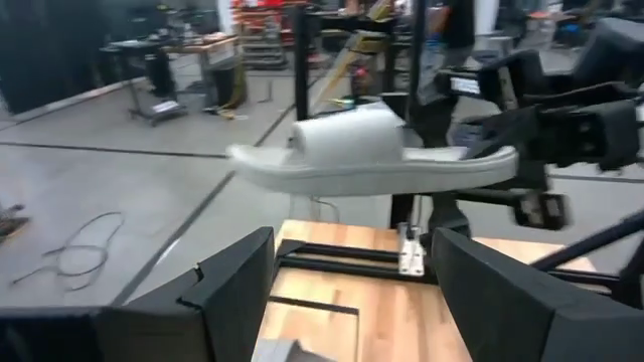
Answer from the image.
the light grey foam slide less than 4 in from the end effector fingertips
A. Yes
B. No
B

